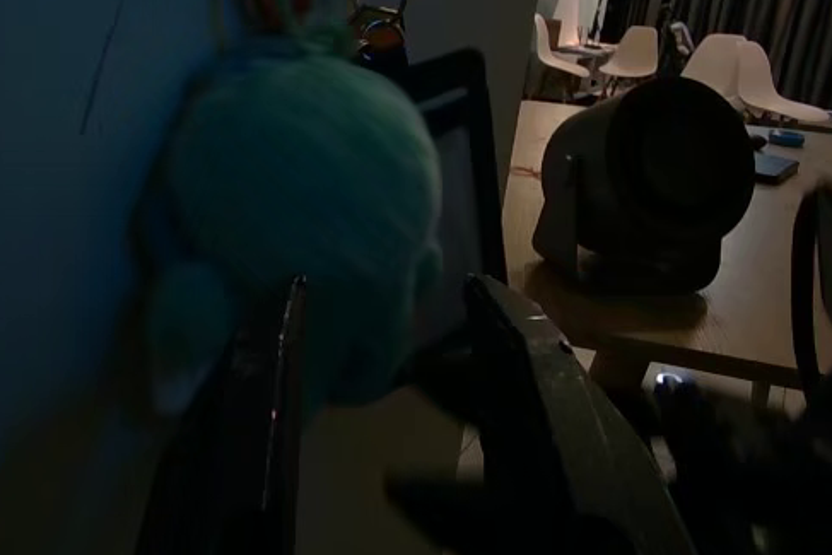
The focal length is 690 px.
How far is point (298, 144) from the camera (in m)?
0.15
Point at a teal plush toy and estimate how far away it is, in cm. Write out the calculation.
Pixel: (296, 166)
Edges: (139, 219), (436, 219)
Apparent size = 436 - 139 = 297 px
True size ≈ 6.9 cm
Depth = focal length * true size / apparent size = 690 * 6.9 / 297 = 16.0 cm
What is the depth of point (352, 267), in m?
0.15
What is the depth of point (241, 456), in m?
0.07
